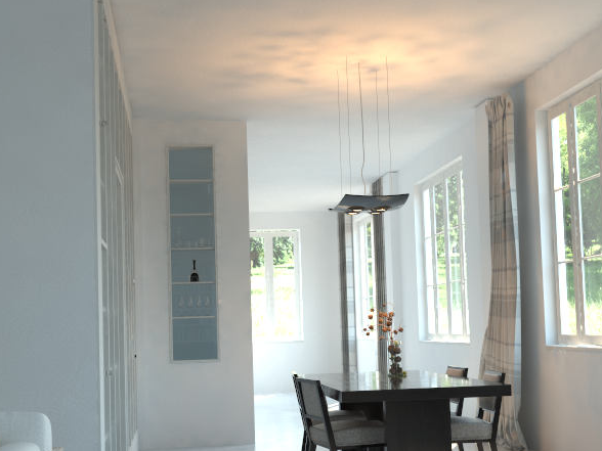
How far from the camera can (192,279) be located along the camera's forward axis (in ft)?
29.4

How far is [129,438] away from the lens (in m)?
7.11

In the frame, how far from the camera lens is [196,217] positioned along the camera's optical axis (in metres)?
9.03

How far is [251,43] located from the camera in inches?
266

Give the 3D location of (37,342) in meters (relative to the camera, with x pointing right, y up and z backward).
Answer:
(-1.25, -0.55, -4.28)

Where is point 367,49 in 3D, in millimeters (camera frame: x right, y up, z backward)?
(502, 1338, -6992)

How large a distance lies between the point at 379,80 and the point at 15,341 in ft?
14.8

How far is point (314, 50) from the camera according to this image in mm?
6976

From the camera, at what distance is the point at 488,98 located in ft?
28.3

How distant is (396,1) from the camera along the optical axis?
5.99m

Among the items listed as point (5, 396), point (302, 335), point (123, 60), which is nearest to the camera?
point (5, 396)

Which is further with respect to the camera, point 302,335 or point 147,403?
point 302,335

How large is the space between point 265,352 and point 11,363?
12.0 meters

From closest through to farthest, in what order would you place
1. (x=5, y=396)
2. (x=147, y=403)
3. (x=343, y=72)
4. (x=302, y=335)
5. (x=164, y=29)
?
(x=5, y=396) → (x=164, y=29) → (x=343, y=72) → (x=147, y=403) → (x=302, y=335)

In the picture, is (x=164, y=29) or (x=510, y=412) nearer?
(x=164, y=29)

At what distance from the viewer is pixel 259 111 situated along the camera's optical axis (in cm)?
886

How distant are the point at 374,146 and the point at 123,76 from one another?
13.7ft

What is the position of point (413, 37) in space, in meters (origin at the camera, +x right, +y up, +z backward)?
(0.82, 1.38, -6.73)

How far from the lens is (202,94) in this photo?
8151 millimetres

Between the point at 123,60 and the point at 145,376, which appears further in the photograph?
the point at 145,376

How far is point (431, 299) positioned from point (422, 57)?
4.67 m

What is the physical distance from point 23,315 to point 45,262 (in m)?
0.27

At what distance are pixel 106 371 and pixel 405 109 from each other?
4.98m
